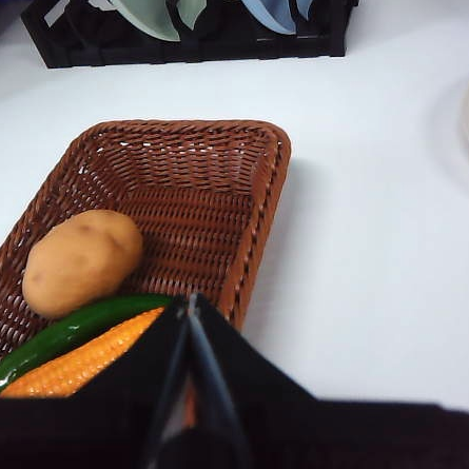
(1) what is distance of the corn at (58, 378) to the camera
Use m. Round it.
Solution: Around 0.27 m.
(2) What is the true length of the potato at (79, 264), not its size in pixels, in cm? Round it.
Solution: It's 9 cm long.
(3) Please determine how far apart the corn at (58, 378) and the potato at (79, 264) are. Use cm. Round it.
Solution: roughly 8 cm
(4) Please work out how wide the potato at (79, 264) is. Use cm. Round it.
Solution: Maybe 6 cm.
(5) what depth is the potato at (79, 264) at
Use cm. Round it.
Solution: About 33 cm.
